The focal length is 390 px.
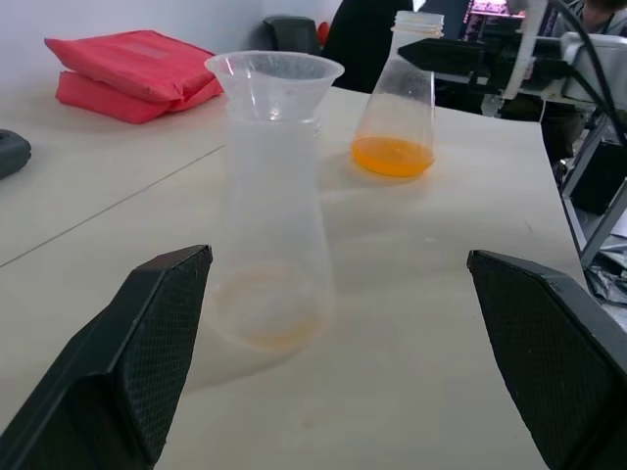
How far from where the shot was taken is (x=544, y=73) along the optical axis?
0.294 meters

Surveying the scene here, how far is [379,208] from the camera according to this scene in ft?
1.243

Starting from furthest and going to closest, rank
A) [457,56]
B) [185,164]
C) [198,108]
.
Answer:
[198,108] > [185,164] > [457,56]

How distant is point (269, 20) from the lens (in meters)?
1.030

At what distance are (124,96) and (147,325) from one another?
1.877ft

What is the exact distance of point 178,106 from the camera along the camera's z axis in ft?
1.769

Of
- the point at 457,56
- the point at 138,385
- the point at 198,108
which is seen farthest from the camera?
the point at 198,108

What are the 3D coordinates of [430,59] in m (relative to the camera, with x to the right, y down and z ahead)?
(0.099, -0.150, 0.326)

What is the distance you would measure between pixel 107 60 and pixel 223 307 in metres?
0.478

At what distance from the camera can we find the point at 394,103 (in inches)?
15.52

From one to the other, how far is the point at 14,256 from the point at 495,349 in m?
0.318

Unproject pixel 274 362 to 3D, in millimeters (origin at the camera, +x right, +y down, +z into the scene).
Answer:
(-22, 71, 217)

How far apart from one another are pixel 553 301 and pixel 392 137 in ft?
1.216

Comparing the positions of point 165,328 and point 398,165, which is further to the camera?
point 398,165

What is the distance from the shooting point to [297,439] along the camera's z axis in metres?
0.180

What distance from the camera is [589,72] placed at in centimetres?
28.0

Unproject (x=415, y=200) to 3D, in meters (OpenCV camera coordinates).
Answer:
(0.105, -0.037, 0.399)

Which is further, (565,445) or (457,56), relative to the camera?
(457,56)

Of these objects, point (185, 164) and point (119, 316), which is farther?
point (185, 164)

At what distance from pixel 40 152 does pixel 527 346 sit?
50.5cm

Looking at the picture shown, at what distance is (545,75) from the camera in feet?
0.965

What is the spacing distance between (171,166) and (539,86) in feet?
1.171

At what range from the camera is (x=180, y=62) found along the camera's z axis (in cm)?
57.1
